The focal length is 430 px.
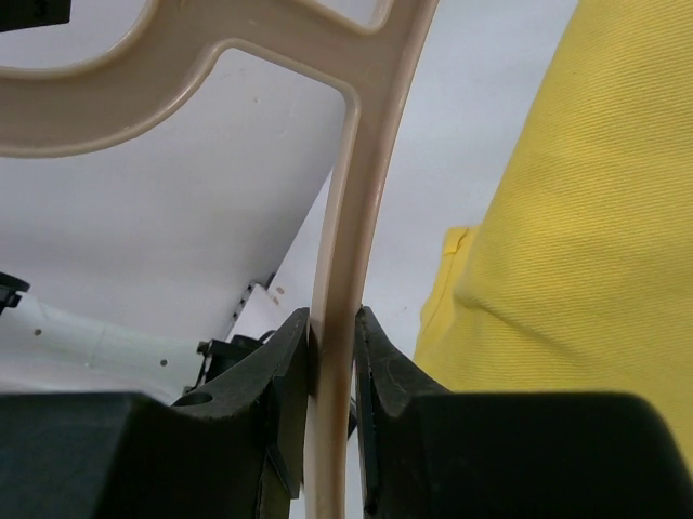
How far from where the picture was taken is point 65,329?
40.9 centimetres

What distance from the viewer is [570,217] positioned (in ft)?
0.638

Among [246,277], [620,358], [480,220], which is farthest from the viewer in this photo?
[246,277]

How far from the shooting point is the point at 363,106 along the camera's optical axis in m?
0.111

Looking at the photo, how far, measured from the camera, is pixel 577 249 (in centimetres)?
18.9

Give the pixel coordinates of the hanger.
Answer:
(344, 239)

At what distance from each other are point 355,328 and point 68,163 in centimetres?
65.4

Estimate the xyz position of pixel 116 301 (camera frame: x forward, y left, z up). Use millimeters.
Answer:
(711, 389, -65)

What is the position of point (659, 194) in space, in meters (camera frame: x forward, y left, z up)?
(0.182, -0.134, 0.030)

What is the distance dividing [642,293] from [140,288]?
72.3cm

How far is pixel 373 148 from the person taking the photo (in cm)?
11.8

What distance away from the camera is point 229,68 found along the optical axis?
0.661 metres

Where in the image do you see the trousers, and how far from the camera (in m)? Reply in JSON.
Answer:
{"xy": [563, 249], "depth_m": 0.192}

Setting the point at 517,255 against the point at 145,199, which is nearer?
the point at 517,255

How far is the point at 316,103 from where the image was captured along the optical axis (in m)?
0.742

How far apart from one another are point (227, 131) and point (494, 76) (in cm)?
41.6

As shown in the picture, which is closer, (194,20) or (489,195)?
(194,20)

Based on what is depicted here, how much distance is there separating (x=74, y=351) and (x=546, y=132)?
17.18 inches

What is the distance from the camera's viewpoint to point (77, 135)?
0.273ft
